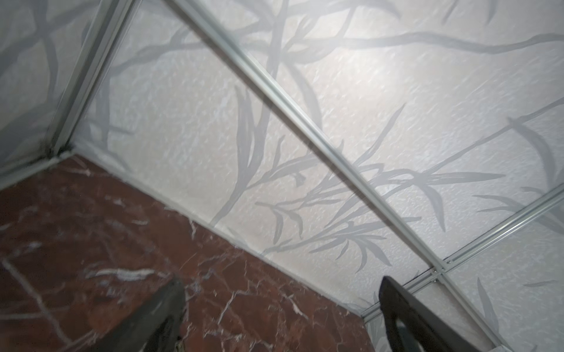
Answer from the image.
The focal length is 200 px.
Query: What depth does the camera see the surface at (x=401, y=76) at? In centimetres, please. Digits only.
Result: 47.8
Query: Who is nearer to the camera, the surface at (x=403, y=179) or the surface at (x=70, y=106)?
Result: surface at (x=70, y=106)
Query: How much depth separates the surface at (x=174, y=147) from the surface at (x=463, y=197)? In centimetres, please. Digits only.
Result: 17.0
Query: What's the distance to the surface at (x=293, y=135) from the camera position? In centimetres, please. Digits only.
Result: 51.6
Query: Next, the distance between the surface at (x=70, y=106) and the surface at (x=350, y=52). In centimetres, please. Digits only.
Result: 60.5
